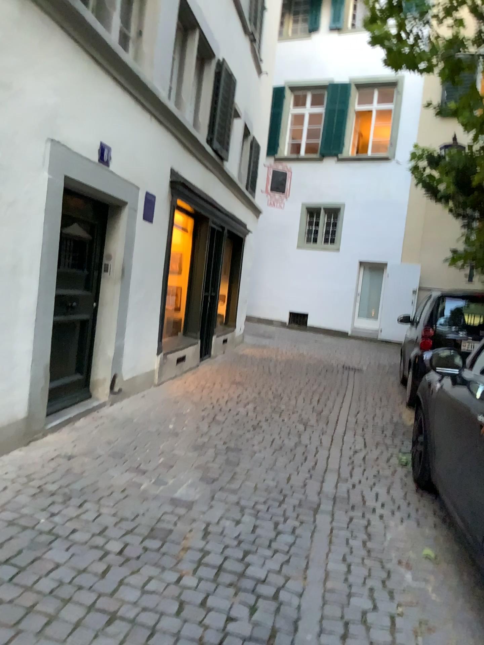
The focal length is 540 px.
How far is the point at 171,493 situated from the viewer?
3.19 meters

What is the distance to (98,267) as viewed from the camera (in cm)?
480

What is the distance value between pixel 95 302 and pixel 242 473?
2138 millimetres

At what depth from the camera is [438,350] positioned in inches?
122

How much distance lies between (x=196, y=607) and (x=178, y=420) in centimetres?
271

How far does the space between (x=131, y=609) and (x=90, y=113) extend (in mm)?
3406

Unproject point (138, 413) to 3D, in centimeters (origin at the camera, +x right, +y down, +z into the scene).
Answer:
(-93, 89, 486)

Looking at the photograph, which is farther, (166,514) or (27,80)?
(27,80)

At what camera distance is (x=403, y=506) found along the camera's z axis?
11.1ft

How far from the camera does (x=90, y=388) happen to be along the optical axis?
4.97m

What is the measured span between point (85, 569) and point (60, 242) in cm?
262

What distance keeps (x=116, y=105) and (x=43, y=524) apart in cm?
334

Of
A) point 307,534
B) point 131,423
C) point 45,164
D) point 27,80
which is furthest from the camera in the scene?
point 131,423

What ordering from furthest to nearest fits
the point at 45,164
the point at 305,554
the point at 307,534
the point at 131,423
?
the point at 131,423
the point at 45,164
the point at 307,534
the point at 305,554

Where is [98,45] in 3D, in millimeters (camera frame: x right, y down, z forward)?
(-1077, -2039, 4047)

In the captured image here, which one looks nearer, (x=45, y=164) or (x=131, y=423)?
(x=45, y=164)

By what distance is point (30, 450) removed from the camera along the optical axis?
3.59 meters

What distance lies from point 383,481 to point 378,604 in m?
1.58

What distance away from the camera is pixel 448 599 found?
2373 millimetres

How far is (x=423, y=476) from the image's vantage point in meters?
3.30

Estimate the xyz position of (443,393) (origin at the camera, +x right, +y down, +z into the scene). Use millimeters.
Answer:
(1150, 441, 3043)

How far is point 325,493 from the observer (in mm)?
3518
